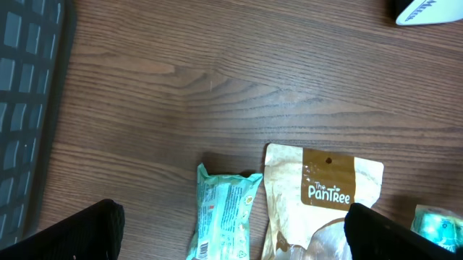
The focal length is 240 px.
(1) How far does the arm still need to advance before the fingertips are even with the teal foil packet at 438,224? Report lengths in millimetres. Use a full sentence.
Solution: Only counting the approach direction, the teal foil packet at 438,224 is forward of the fingertip plane by 108mm.
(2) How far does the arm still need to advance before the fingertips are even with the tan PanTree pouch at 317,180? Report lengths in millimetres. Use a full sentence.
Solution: Only counting the approach direction, the tan PanTree pouch at 317,180 is forward of the fingertip plane by 149mm.
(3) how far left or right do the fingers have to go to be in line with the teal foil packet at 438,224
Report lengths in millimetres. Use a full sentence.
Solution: Compared with the fingertips, the teal foil packet at 438,224 sits off to the side by 219mm right.
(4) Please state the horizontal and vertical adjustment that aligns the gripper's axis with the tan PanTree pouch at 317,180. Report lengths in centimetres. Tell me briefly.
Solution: You'd move 9.9cm right and 10.1cm down.
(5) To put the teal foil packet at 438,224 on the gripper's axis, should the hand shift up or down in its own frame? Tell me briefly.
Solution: Move the gripper down.
